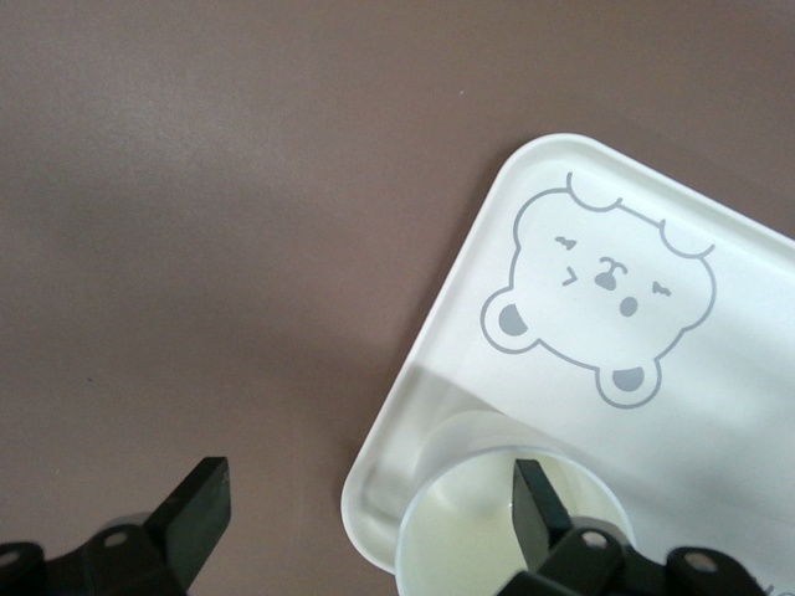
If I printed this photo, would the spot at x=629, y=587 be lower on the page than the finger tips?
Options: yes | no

yes

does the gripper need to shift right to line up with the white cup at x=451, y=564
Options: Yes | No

Yes

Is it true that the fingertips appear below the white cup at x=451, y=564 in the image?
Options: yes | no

no

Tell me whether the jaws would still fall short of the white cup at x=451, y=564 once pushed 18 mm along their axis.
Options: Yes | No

Yes

